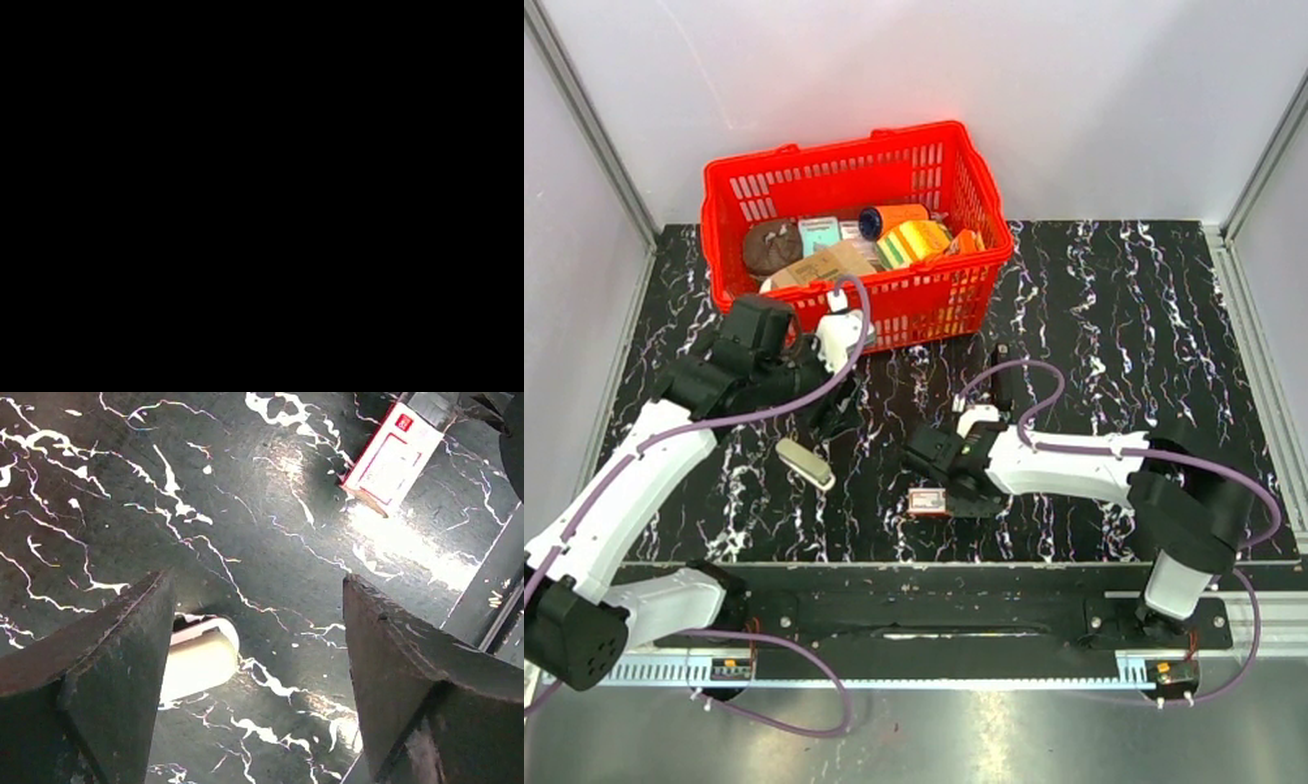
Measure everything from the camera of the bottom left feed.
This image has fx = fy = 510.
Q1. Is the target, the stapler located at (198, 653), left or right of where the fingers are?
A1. left

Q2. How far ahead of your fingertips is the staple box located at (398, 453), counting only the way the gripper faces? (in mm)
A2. 172

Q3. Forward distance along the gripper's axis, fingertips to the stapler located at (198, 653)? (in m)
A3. 0.047

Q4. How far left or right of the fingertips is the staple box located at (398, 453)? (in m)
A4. right by 0.091

